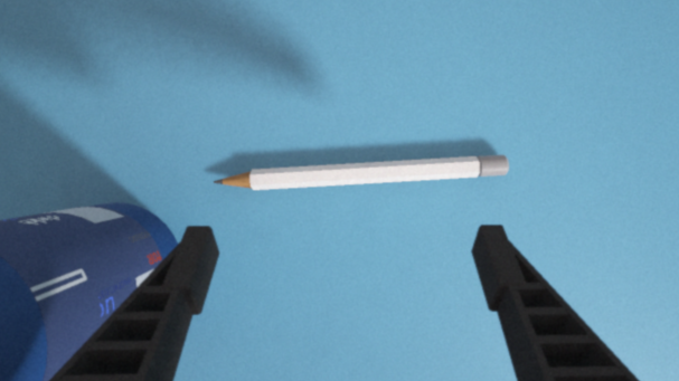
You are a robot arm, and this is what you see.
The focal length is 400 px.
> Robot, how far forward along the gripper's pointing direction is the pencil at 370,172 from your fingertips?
47 mm
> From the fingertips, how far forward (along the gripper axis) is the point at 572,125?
62 mm
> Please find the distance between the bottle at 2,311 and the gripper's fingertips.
79 mm
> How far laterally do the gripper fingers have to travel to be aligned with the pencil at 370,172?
9 mm to the right
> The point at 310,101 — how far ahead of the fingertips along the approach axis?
72 mm
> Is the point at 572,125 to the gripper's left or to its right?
Right
